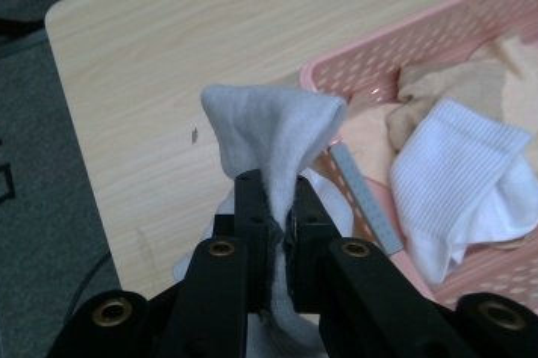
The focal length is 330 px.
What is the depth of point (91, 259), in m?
0.93
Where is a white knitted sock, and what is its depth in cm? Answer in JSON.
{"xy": [460, 162], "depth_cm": 25.7}
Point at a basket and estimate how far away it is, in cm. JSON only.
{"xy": [439, 37], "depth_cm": 28.3}
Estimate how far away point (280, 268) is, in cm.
8.8
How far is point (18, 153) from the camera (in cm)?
103.4
